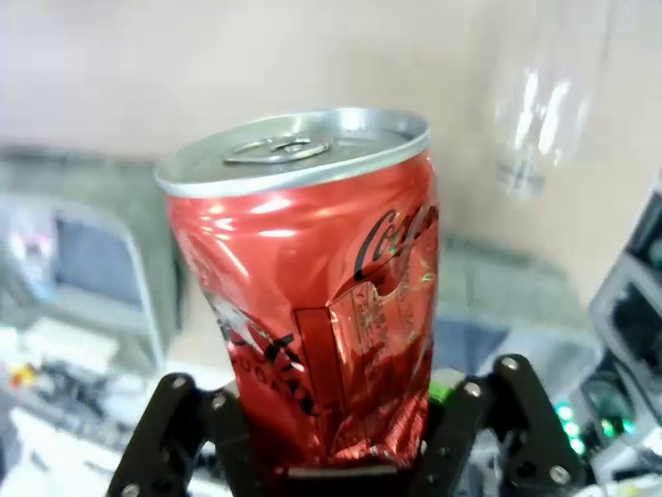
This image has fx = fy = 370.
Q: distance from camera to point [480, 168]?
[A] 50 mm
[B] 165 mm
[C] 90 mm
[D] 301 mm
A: D
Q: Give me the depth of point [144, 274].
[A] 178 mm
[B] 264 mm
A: B
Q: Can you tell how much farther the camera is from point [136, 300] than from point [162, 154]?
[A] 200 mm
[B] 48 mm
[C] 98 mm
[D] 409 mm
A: C
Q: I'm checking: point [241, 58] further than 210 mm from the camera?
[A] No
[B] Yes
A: B
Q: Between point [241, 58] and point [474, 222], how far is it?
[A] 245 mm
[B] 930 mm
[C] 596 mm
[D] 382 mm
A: A
